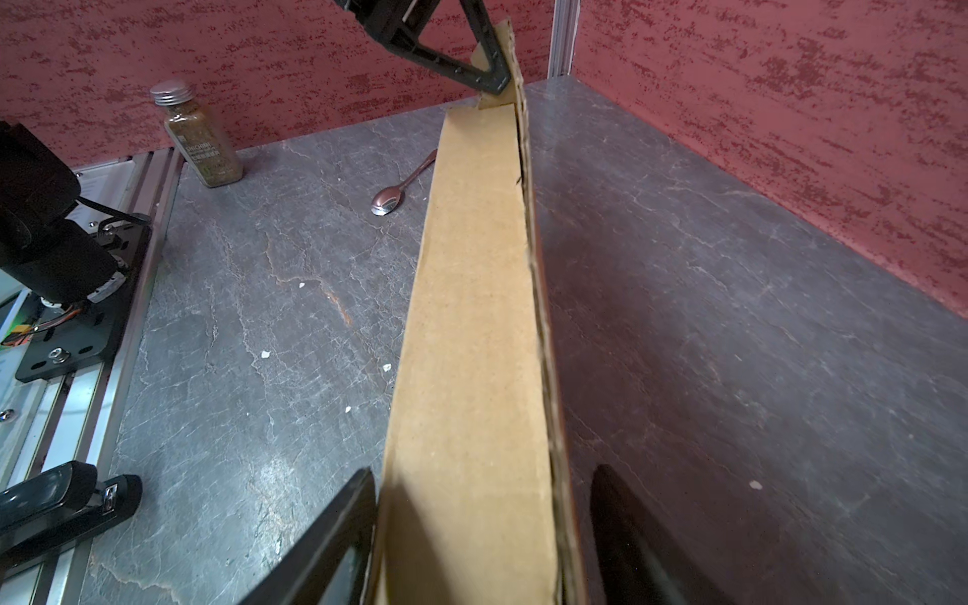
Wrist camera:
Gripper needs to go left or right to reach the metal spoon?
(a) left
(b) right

(a)

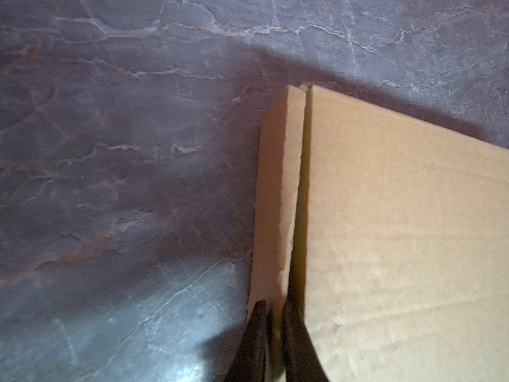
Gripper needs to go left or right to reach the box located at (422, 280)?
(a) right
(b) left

(a)

